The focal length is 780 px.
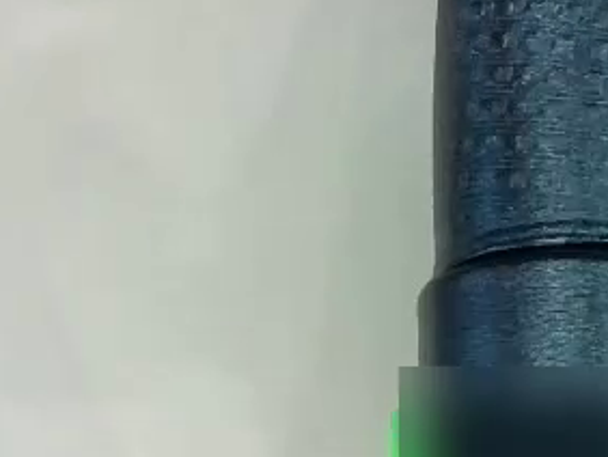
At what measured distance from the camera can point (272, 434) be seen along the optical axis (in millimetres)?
249

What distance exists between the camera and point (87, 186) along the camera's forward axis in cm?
24.1

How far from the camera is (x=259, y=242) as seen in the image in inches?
8.79

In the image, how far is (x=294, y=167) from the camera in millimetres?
210

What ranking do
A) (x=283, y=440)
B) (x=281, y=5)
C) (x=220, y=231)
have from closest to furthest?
(x=281, y=5) → (x=220, y=231) → (x=283, y=440)

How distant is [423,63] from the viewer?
7.35 inches

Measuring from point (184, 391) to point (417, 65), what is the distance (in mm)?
135

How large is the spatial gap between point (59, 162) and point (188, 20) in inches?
2.67

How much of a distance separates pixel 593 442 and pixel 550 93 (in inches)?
2.32

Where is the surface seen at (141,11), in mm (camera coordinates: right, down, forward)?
(-47, -60, 211)

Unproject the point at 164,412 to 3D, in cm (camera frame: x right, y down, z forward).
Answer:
(-4.9, 6.3, 26.4)

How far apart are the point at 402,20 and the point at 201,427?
0.151m

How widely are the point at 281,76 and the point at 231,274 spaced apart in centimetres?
6.2

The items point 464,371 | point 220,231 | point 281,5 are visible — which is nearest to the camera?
point 464,371

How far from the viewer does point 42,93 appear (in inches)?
9.25

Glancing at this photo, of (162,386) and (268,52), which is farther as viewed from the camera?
(162,386)

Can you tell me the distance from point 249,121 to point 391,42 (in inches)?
1.80

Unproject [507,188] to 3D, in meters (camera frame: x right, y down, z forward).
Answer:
(0.031, -0.006, 0.116)

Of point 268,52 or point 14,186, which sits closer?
point 268,52

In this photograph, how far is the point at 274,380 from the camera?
0.240 meters

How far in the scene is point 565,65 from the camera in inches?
4.84

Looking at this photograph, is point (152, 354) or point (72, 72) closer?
point (72, 72)

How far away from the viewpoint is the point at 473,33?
133 mm
